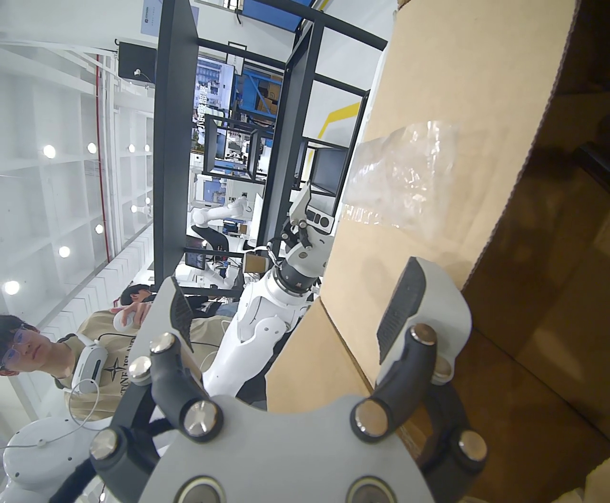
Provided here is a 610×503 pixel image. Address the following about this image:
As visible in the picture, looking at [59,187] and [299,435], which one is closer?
[299,435]

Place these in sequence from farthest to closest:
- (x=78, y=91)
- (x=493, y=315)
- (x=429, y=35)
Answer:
(x=78, y=91) → (x=493, y=315) → (x=429, y=35)

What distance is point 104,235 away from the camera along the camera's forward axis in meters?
4.183

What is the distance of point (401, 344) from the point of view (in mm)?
75

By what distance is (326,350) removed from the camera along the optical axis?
0.606 ft

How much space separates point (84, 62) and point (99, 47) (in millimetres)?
1024

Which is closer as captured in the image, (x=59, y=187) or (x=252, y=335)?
(x=252, y=335)

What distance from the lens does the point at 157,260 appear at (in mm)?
653

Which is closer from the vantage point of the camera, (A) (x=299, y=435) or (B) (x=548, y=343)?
(A) (x=299, y=435)

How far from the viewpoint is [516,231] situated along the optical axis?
0.625ft

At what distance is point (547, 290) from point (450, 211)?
149 millimetres

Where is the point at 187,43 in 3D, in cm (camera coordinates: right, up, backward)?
(-31.9, 58.4, -58.7)

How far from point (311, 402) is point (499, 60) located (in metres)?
0.224

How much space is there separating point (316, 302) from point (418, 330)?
15.4 centimetres

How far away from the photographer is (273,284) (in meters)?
0.354

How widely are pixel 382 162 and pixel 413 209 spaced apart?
41mm

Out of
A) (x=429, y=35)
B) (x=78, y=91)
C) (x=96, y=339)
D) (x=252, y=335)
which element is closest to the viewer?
(x=429, y=35)

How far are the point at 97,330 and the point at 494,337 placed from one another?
1.123m

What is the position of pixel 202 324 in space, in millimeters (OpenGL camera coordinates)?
(-400, -292, -921)

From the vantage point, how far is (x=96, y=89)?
3358mm

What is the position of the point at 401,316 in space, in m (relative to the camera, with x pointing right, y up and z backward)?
(0.036, -0.023, -0.083)

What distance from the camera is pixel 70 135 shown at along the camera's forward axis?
10.336 feet

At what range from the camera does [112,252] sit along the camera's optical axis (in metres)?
4.279
